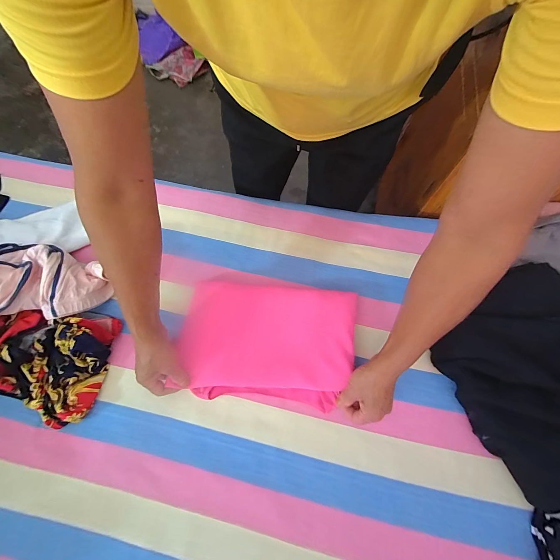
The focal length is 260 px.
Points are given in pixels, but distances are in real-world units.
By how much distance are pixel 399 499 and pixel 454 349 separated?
9.68 inches

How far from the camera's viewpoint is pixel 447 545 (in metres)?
0.354

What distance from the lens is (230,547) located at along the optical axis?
14.55 inches

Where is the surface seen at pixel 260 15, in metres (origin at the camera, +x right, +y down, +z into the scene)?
(-0.014, -0.184, 0.179)

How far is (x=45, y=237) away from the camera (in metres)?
0.495

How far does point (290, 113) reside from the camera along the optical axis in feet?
1.184

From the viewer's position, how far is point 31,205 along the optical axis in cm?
58.2

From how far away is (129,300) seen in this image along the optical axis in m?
0.334

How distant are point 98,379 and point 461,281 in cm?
53.9

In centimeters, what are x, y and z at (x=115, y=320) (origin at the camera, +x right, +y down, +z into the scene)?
(-28.9, 7.1, 45.3)

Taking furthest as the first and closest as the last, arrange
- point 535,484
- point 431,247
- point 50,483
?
point 50,483 → point 535,484 → point 431,247

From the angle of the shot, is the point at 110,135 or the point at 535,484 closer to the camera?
the point at 110,135

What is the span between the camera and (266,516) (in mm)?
396

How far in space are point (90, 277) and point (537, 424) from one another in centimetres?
73.4

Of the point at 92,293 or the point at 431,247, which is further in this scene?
the point at 92,293

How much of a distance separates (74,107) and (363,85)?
232mm

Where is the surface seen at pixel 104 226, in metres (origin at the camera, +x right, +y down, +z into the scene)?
(-0.197, -0.060, 0.288)

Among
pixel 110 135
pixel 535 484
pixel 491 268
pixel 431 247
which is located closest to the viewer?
pixel 110 135

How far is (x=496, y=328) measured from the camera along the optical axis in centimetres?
41.1

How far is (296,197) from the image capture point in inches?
47.15

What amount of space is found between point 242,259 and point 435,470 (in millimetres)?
476

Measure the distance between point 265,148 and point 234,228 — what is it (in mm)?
178

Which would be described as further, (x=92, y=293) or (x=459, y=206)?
(x=92, y=293)
